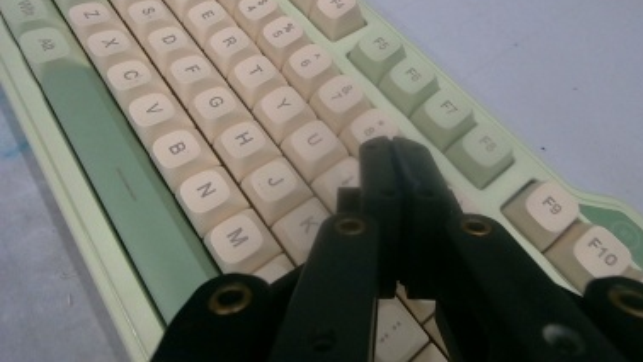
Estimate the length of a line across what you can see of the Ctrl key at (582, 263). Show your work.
Actual span ≈ 1.9 cm
Endpoints: (567, 279), (612, 235)
Span in the image = √((612 − 567)² + (279 − 235)²) = 63 px
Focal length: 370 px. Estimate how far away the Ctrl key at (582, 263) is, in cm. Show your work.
Depth = focal length × actual span ÷ span in the image = 370 × 1.9 ÷ 63 = 11.2 cm
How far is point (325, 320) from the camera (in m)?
0.052
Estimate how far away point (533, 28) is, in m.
0.226
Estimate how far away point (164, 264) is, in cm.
10.4
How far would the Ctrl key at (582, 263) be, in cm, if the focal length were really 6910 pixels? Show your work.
Depth = focal length × actual span ÷ span in the image = 6910 × 1.9 ÷ 63 = 208.4 cm
